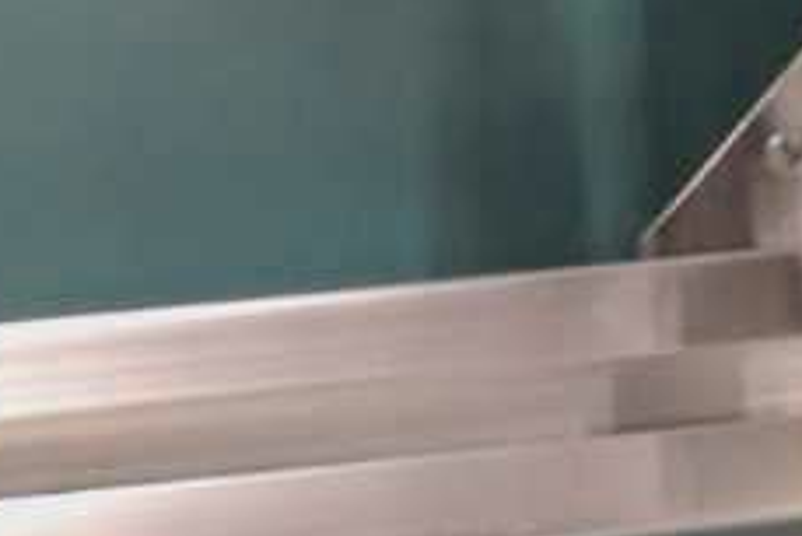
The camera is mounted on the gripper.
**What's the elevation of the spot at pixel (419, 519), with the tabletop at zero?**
2.7 cm

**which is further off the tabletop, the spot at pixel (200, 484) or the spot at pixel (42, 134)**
the spot at pixel (200, 484)

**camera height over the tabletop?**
24.9 cm

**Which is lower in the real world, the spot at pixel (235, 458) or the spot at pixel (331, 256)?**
the spot at pixel (331, 256)

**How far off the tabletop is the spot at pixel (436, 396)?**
2.6 cm

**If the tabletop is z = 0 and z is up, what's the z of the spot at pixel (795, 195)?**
2.4 cm

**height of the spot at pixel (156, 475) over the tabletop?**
2.3 cm

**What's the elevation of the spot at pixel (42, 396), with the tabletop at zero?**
2.7 cm

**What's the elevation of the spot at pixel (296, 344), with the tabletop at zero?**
2.8 cm

